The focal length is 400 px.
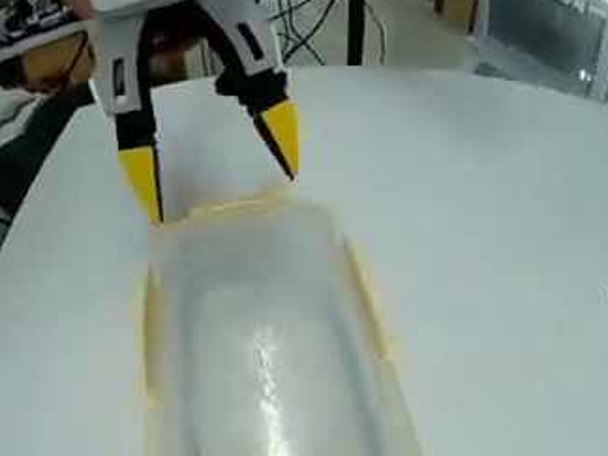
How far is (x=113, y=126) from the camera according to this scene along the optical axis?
49.1 centimetres

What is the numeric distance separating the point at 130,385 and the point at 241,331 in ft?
0.271

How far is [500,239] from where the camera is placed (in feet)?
1.051

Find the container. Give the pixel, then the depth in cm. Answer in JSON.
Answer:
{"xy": [265, 385], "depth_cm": 22.3}

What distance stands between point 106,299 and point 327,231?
183 millimetres

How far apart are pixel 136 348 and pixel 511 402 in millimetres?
254

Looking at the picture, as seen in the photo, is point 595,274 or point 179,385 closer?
point 179,385

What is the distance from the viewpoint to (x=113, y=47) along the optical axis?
0.193 meters

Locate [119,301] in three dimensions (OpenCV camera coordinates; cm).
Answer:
(-13.9, 5.1, 27.2)

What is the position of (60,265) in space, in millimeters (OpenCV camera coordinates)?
(-213, 24, 302)

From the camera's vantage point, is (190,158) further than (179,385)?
Yes

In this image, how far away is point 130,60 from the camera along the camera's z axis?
0.197 m

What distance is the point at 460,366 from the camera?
23.2 cm

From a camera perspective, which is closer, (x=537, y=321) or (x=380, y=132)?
(x=537, y=321)

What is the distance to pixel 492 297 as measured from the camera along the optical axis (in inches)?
10.77

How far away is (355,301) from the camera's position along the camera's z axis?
0.887 ft

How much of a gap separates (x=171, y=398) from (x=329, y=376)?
0.099 meters

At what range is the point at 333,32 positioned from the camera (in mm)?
2499
